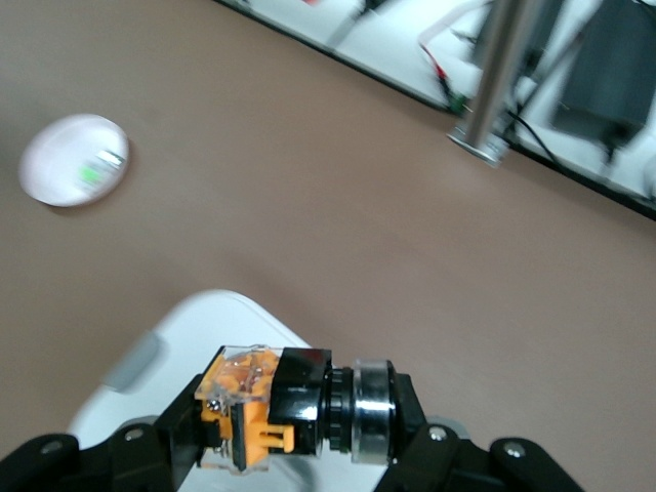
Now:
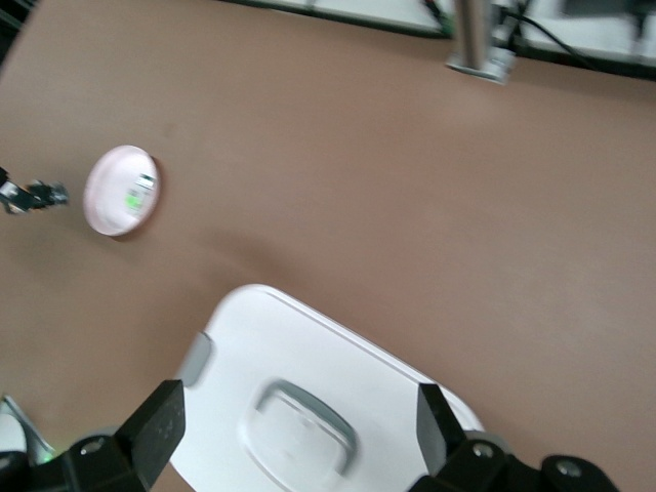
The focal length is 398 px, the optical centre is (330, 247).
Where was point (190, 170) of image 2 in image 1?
[165, 161]
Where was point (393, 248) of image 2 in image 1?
[366, 290]
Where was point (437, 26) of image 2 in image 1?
[444, 101]
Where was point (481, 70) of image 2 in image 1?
[478, 150]
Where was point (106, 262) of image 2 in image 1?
[31, 232]
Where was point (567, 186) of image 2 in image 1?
[536, 270]
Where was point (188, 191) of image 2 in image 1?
[156, 180]
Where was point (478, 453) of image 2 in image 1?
on the gripper
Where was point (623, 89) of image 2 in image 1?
[591, 201]
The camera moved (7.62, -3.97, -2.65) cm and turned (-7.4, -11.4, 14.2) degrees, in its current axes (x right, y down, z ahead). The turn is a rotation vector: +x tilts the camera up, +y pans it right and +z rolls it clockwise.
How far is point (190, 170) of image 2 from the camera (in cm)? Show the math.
Same point in image 1: (165, 161)
Lens distortion: small
With the camera's turn undone = (165, 161) rotated by (7.4, 11.4, -14.2) degrees = (226, 146)
Shift in x = 226 − 190 = 36 px
Pixels from centre = 226 − 330 = -104 px
Depth = (focal length × move right − pixels from centre × move ahead) ÷ shift = (398 × 7.62 − (-104) × (-2.65)) ÷ 36 = (3032.76 − 275.6) ÷ 36 = 2757.16 ÷ 36 = 76.6 cm
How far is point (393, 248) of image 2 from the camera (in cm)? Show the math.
Same point in image 1: (366, 290)
Lens distortion: small
With the camera's turn undone = (366, 290) rotated by (7.4, 11.4, -14.2) degrees = (451, 219)
Shift in x = 451 − 393 = 58 px
Pixels from centre = 451 − 330 = 121 px
Depth = (focal length × move right − pixels from centre × move ahead) ÷ shift = (398 × 7.62 − 121 × (-2.65)) ÷ 58 = (3032.76 − (-320.65)) ÷ 58 = 3353.41 ÷ 58 = 57.8 cm
